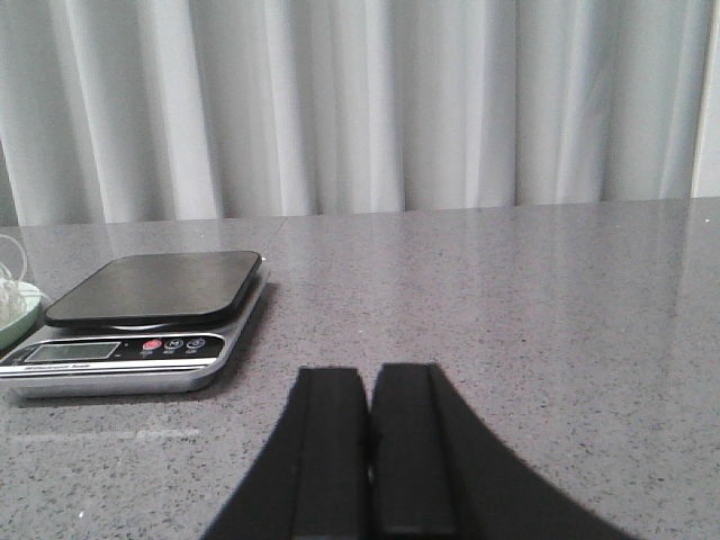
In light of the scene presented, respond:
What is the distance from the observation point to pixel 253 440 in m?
0.301

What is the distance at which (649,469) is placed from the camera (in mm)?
265

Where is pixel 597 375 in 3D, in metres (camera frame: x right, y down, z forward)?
(0.150, 0.074, 0.347)

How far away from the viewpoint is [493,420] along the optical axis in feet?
1.011

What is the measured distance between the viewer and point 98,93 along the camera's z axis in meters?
0.761

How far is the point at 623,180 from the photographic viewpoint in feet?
2.608

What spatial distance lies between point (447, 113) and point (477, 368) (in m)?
0.493

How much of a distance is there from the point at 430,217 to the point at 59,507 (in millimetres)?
573

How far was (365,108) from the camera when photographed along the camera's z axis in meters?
0.763

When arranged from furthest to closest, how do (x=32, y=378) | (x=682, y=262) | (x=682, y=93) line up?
(x=682, y=93) > (x=682, y=262) > (x=32, y=378)

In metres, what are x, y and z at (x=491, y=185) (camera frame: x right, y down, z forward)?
(0.192, -0.102, 0.790)

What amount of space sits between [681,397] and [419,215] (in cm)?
48.2

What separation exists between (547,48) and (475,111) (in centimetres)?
12.0

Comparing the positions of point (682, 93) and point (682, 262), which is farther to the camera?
point (682, 93)

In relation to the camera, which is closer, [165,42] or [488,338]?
[488,338]

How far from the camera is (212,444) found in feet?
0.983

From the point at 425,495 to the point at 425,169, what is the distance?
2.457 ft

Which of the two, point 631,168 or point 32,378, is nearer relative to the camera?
point 32,378

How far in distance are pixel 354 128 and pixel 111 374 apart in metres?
0.528

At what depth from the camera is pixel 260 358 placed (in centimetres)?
39.0

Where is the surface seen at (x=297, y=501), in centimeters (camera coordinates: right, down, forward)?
(-0.8, 3.2, 7.3)

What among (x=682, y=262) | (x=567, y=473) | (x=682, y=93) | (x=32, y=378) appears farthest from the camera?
(x=682, y=93)

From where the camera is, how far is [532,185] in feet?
2.627
